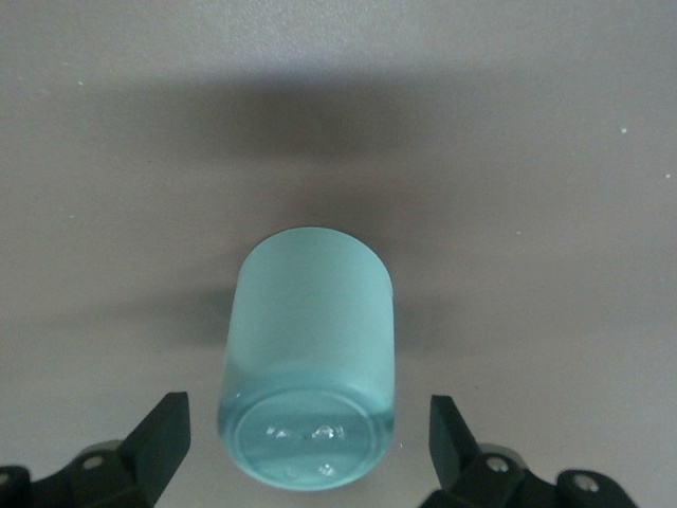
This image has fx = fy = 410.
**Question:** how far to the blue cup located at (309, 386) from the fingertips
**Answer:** 5.2 cm

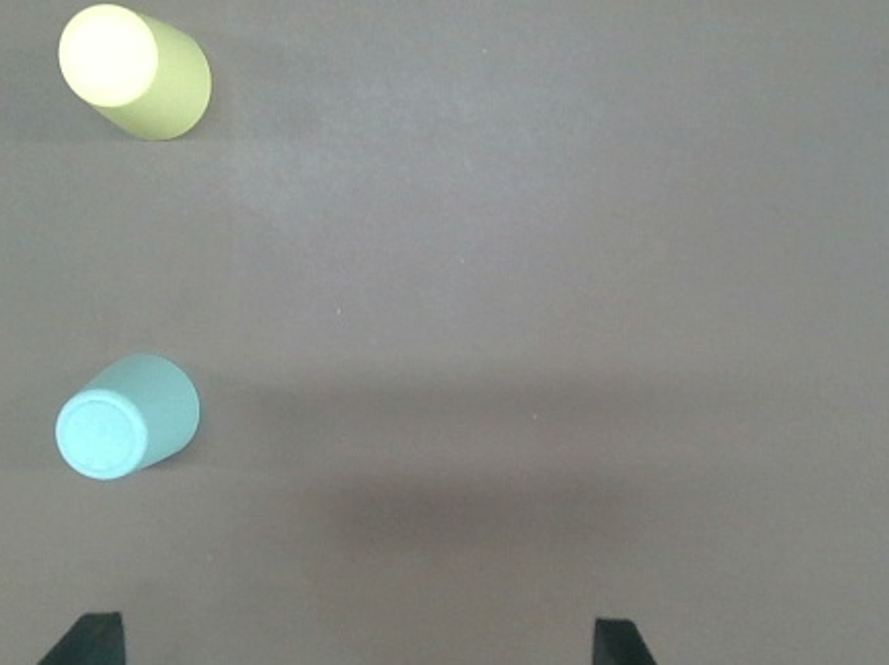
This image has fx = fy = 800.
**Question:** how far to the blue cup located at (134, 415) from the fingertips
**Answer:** 35.4 cm

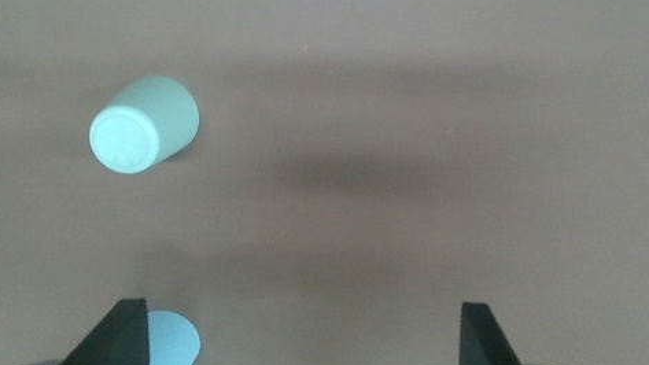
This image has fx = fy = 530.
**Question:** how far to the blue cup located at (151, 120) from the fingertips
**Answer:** 29.7 cm

